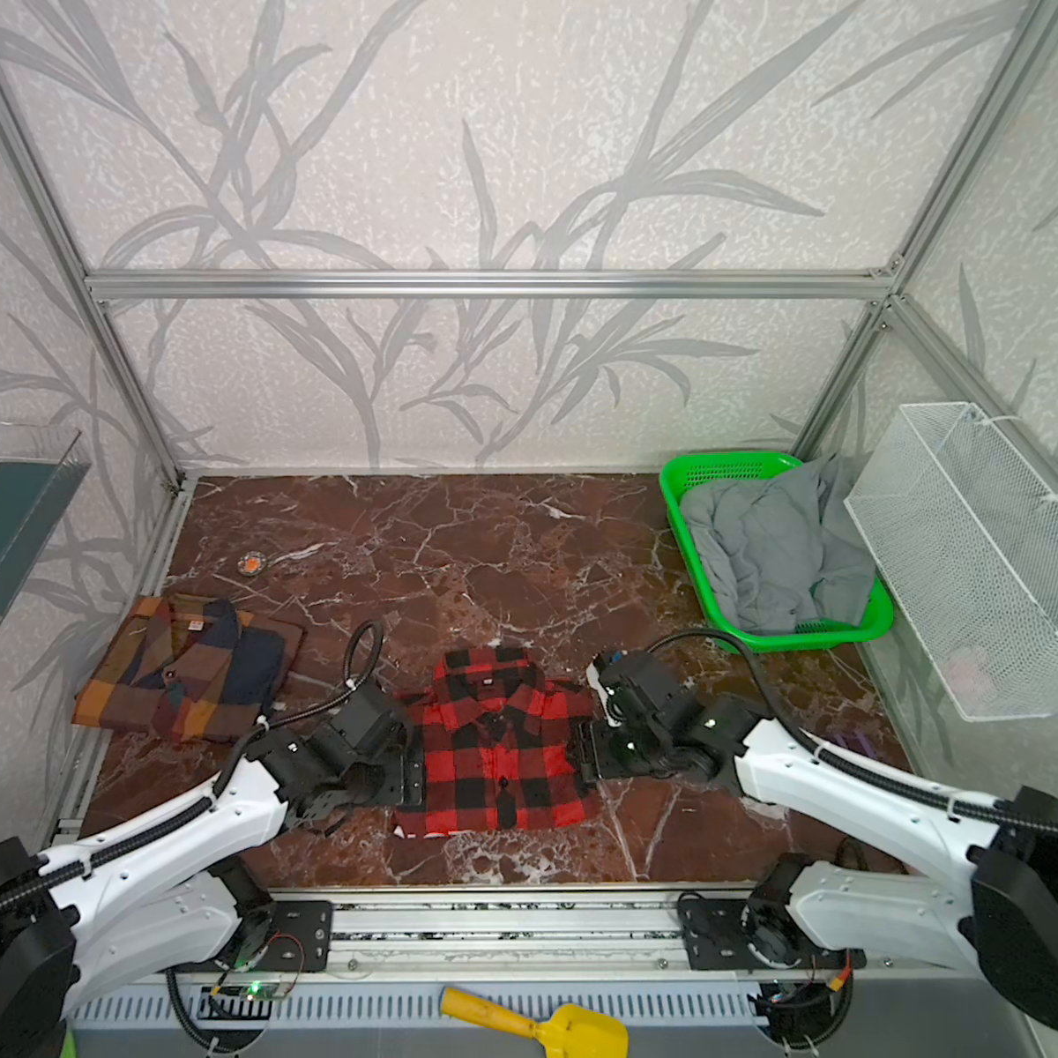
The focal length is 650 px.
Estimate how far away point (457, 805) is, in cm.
82.7
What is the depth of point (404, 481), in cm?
124.5
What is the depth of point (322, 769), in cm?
60.1
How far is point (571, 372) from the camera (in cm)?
112.9
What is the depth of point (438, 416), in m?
1.199
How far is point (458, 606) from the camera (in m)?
1.060
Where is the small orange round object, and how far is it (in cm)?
(249, 563), 110.2 cm
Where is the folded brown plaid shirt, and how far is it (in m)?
(171, 630), 0.969 m
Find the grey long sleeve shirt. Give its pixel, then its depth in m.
(785, 550), 1.097 m
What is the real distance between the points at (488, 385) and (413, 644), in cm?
47.0
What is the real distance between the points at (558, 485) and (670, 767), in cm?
68.5
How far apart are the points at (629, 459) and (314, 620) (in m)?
0.682
